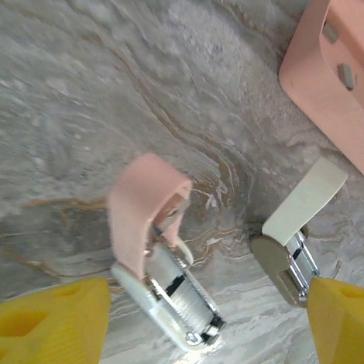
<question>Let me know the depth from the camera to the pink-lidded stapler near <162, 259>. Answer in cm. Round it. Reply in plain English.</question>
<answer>The camera sees the pink-lidded stapler near <162, 259> at a depth of 13 centimetres.</answer>
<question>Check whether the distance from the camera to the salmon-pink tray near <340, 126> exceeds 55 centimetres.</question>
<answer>no</answer>
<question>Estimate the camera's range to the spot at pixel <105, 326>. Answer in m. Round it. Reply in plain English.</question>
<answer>The range from the camera to the spot at pixel <105, 326> is 0.09 metres.</answer>
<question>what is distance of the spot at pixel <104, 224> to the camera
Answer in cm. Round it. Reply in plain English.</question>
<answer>In camera coordinates, the spot at pixel <104, 224> has a depth of 15 centimetres.</answer>
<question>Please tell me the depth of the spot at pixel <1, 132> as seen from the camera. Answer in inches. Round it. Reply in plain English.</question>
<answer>The estimated depth of the spot at pixel <1, 132> from the camera is 5 inches.</answer>
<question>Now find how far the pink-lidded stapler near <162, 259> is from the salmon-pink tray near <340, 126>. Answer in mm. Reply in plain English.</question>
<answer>The vector from the salmon-pink tray near <340, 126> to the pink-lidded stapler near <162, 259> has a length of 179 millimetres.</answer>
